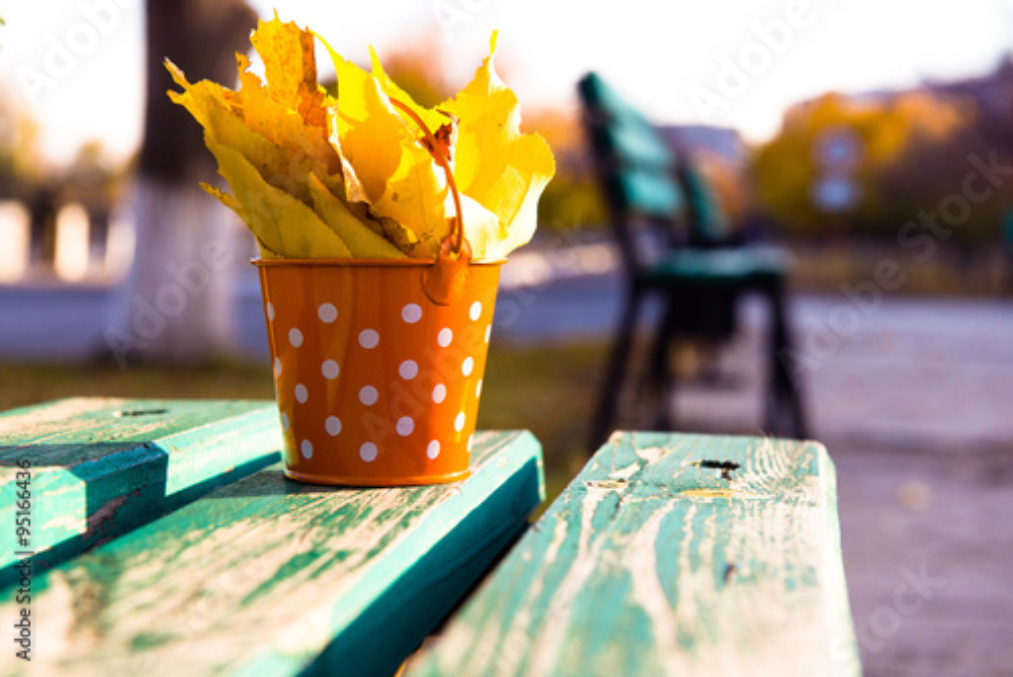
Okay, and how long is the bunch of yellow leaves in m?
close to 0.160 m
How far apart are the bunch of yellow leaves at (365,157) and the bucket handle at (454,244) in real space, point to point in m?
Approximately 0.052 m.
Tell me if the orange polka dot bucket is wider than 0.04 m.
Yes
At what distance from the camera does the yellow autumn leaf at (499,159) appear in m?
The yellow autumn leaf at (499,159) sits about 0.719 m away.
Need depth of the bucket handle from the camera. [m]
0.685 m.
